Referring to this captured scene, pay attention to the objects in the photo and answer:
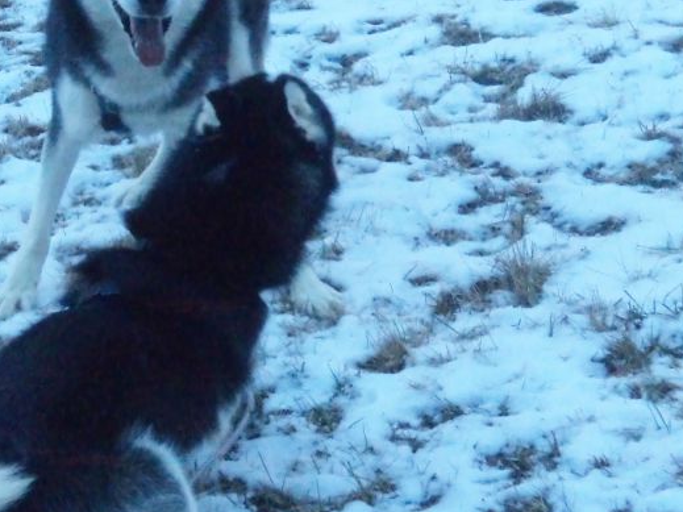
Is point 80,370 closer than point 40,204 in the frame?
Yes

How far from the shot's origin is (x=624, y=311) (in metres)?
3.94

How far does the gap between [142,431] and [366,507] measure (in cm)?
79

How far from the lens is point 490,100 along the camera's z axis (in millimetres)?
5512

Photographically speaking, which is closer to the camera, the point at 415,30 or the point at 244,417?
the point at 244,417

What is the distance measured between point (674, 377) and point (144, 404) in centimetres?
178

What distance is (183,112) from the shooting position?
4.52 metres

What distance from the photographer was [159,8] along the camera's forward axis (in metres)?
4.24

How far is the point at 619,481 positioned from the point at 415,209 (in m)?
1.80

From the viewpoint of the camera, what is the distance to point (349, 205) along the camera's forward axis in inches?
190

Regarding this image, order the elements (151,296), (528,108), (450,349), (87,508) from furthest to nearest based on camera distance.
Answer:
(528,108) > (450,349) > (151,296) > (87,508)

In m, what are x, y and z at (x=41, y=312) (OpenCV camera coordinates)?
(-1.21, 0.23, 4.24)

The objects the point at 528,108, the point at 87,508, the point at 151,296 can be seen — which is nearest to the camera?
the point at 87,508

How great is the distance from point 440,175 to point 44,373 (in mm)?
2603

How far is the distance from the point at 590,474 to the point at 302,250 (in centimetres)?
111

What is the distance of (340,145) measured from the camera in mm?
5317

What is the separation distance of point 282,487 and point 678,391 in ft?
4.27

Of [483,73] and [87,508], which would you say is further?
[483,73]

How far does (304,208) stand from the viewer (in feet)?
11.4

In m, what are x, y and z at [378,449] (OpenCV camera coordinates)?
(0.11, 0.62, 3.50)

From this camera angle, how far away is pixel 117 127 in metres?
4.52

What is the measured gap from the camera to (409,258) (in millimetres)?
4473

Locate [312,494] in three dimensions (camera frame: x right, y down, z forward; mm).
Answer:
(-93, 737, 3364)
